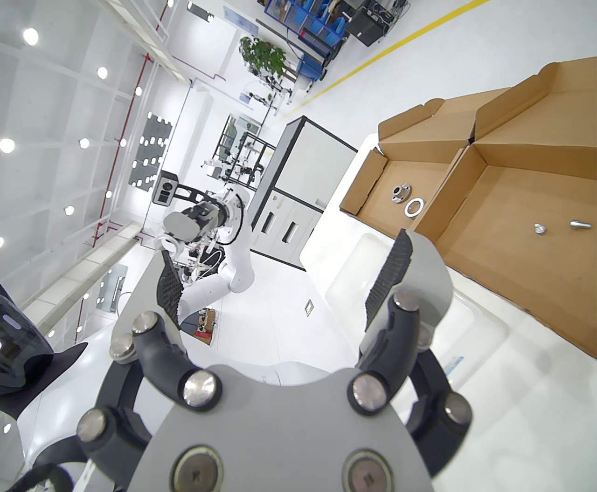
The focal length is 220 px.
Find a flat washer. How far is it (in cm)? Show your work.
Position in the image: (414, 206)
Edge pixels: (407, 216), (420, 198)
Size in pixels = √((420 - 407)² + (216 - 198)²) = 22 px
Physical size ≈ 5.4 cm
Distance = focal length × physical size / size in pixels = 220 × 5.4 / 22 = 54.0 cm
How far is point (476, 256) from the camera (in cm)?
36.8
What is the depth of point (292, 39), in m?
4.885
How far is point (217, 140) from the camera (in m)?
5.584
